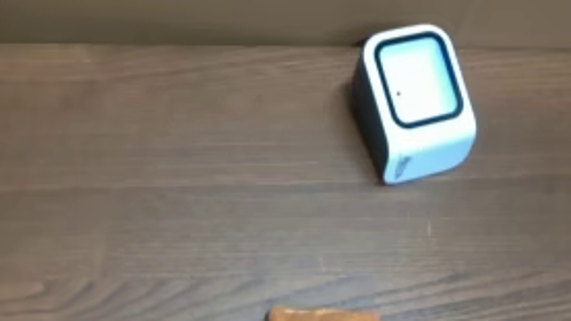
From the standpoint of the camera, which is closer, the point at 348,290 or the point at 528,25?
the point at 348,290

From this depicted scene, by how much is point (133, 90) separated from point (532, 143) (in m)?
0.41

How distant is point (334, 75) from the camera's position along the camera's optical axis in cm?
70.7

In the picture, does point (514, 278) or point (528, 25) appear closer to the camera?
point (514, 278)

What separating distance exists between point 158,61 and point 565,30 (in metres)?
0.44

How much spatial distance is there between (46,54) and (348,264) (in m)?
0.37

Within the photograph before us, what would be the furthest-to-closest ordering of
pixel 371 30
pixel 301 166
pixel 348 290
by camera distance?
pixel 371 30 → pixel 301 166 → pixel 348 290

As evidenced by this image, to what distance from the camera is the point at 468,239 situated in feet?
2.08

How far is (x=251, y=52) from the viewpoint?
0.71 metres

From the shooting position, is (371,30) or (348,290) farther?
(371,30)

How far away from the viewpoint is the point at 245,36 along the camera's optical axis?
2.332 feet

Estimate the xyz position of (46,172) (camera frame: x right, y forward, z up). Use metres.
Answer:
(-0.221, 0.610, -0.011)

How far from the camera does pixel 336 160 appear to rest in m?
0.66

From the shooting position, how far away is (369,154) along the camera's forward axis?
662mm

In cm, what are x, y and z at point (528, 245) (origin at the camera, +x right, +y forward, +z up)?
(22.8, 63.8, -8.0)

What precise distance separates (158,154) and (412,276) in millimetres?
261

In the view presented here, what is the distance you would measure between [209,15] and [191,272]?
0.863 feet

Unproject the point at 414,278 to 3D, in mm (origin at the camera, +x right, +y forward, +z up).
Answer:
(115, 607, -106)

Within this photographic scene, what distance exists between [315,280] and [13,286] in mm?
258

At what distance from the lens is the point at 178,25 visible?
2.267 feet

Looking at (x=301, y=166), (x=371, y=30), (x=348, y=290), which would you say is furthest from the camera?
(x=371, y=30)

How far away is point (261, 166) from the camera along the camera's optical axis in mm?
643

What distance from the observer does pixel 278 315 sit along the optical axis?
558 millimetres
